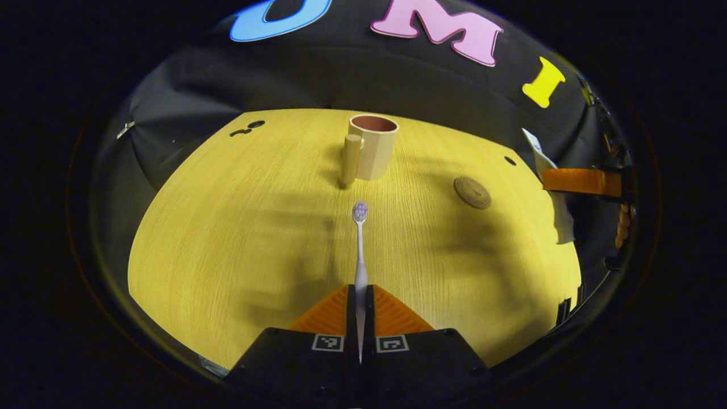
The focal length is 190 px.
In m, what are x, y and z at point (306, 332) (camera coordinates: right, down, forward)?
(-0.030, 0.075, 0.072)

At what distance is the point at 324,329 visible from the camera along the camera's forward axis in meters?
0.08

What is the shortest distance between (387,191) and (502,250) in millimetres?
240

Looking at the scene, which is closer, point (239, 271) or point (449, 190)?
point (239, 271)

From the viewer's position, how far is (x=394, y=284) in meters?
0.20

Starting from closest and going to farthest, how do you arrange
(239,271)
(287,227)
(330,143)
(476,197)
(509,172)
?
1. (239,271)
2. (287,227)
3. (476,197)
4. (330,143)
5. (509,172)

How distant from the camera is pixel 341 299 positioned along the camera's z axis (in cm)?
11.2

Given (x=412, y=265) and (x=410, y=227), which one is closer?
(x=412, y=265)

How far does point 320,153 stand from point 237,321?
35.0 cm

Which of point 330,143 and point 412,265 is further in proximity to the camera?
point 330,143

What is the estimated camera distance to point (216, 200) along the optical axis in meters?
0.23

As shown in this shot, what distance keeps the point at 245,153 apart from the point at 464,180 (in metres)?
0.48

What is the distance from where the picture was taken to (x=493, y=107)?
40.4 cm

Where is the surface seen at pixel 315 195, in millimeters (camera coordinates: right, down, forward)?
(-72, -21, 269)

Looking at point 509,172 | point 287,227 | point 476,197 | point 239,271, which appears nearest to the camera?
point 239,271

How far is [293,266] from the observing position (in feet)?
0.63

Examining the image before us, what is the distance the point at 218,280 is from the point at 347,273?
16.8 centimetres

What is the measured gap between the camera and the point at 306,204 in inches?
10.04

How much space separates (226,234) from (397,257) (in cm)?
23.6

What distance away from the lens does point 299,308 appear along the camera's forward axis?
0.16 meters

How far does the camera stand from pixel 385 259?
0.21m

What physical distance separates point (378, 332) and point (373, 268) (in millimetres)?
129

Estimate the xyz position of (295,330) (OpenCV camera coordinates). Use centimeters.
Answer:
(-3.4, 6.9, 6.6)
